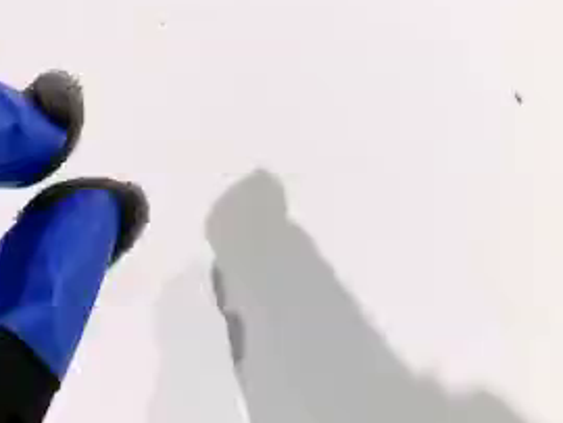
Query: What distance separates the surface at (286, 280) from the camera? In millimetres, please.
Result: 141
Query: Please report the distance between the lens and the surface at (190, 103). In millimetres, please.
Result: 164
Query: Which is the closer of the two, the surface at (153, 96) or the surface at (322, 244)?
Result: surface at (322, 244)
Query: What's the distance to the surface at (134, 284) from the camera position? In millimetres, please.
Result: 174
